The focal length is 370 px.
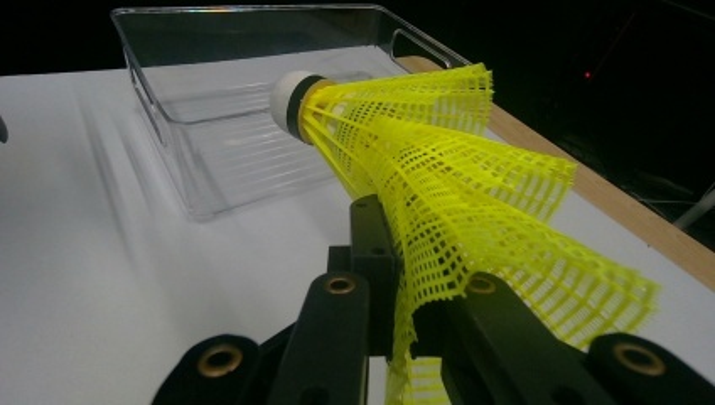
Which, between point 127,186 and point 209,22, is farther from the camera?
point 209,22

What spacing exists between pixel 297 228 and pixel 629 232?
293 mm

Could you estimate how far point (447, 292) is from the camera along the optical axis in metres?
0.07

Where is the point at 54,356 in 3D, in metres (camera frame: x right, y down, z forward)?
(-0.143, 0.073, 0.173)

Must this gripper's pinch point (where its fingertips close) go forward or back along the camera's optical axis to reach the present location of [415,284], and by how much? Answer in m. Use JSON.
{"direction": "back", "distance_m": 0.035}

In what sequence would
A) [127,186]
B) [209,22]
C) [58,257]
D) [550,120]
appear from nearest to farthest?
[58,257], [127,186], [209,22], [550,120]

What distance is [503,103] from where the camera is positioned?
1.53 metres

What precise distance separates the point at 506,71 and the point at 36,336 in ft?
5.28

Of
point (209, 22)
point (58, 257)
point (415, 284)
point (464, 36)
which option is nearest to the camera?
point (415, 284)

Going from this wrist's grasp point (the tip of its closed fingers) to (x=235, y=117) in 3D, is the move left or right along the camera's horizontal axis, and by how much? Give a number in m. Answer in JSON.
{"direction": "left", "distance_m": 0.077}

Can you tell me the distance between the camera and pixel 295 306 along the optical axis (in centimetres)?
21.6

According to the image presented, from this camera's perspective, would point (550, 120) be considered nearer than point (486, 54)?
No

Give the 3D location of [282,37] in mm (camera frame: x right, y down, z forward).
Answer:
(-79, -174, 387)

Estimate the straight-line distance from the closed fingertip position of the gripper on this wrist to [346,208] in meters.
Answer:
0.17

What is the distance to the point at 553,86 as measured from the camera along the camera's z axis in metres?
1.46

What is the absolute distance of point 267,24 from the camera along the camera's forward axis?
1.159 feet

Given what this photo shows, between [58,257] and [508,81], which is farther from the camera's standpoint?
[508,81]

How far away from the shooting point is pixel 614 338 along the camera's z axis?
5.8 cm

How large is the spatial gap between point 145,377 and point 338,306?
6.32 inches

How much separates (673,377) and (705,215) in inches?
68.28

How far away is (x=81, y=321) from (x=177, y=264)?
0.173 feet

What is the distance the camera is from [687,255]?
0.35 meters

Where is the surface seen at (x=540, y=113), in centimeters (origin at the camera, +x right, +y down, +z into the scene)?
(78.0, -37.6, 155.2)

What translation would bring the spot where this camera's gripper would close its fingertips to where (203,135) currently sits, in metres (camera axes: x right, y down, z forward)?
(-0.093, -0.043, 0.087)

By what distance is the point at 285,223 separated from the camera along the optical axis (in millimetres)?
258

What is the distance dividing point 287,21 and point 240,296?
0.28 meters

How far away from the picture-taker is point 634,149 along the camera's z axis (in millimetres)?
1501
